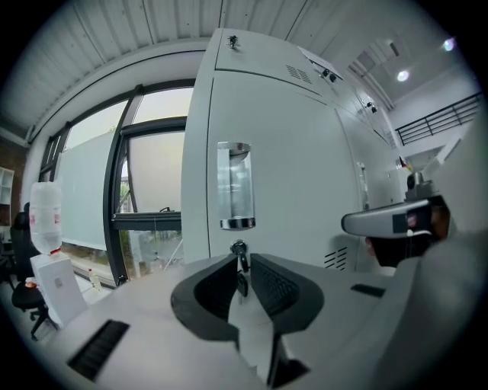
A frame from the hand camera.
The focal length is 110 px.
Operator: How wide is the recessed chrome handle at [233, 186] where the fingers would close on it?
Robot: 0.041 meters or so.
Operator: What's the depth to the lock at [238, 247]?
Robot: 0.123 meters or so.
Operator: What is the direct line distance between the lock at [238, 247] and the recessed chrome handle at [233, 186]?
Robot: Around 0.071 meters.
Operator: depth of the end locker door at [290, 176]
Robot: Around 0.150 meters.
